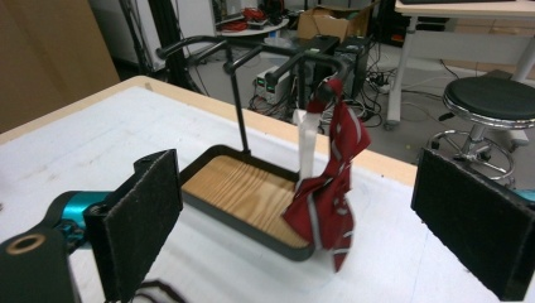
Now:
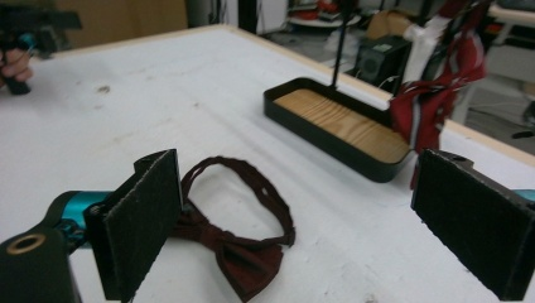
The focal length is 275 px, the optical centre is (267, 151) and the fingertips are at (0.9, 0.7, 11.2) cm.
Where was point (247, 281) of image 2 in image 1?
out of view
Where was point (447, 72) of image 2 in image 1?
[333, 159]
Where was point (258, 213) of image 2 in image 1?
out of view
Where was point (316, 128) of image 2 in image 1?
[229, 216]
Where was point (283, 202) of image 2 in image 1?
out of view
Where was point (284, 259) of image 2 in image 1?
out of view
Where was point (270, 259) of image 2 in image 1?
out of view
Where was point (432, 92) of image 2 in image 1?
[323, 186]
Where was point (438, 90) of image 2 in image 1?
[328, 182]
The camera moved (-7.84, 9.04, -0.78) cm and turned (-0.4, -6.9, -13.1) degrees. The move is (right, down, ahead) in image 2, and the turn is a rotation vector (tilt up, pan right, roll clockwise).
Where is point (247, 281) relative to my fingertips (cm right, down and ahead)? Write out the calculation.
Match in image 1: out of view, so can't triangulate
Estimated depth ≈ 19.1 cm
Right of the camera = (x − centre x) × depth ÷ focal length = (247 − 267) × 19.1 ÷ 275 = -1.4 cm
Down from the camera = (y − centre y) × depth ÷ focal length = (281 − 151) × 19.1 ÷ 275 = 9.0 cm
From the fingertips = (right, down, depth) − fingertips = (-1.4, 9.0, 19.1) − (0.9, 0.7, 11.2) = (-2.3, 8.3, 7.9) cm
Between the fingers? no
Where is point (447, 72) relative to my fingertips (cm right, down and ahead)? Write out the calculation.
Match in image 1: (333, 159)
Lens distortion: small
With the camera's turn undone = (333, 159) rotated by (0.4, 6.9, 13.1) degrees = (365, 177)
Shift in y = 177 − 72 = 105 px
Pixels from centre = 177 − 151 = 26 px
Depth = (focal length × move down − pixels from centre × move ahead) ÷ shift = (275 × 9.04 − 26 × (-0.78)) ÷ 105 = (2486 − (-20.28)) ÷ 105 = 2506.28 ÷ 105 = 23.9 cm
Right of the camera ≈ 15.8 cm
Down from the camera ≈ -6.9 cm
From the fingertips = (right, down, depth) − fingertips = (15.8, -6.9, 23.9) − (0.9, 0.7, 11.2) = (14.9, -7.6, 12.7) cm
Between the fingers? no
